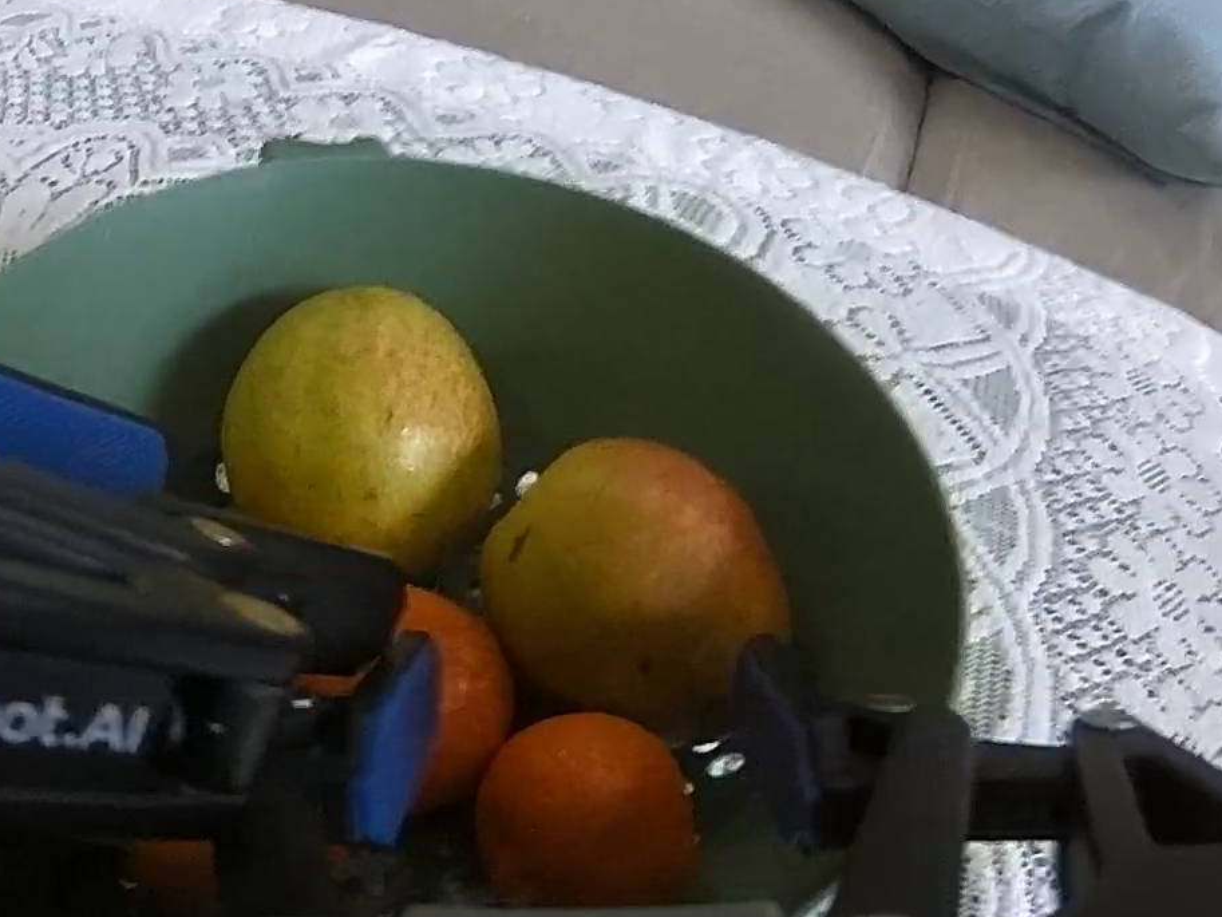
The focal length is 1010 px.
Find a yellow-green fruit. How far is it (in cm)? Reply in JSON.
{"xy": [356, 425], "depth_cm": 20.2}
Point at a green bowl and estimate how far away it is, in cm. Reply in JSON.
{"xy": [602, 321], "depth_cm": 23.9}
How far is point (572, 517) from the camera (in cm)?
19.4
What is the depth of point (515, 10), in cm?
55.7
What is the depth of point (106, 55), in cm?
44.1
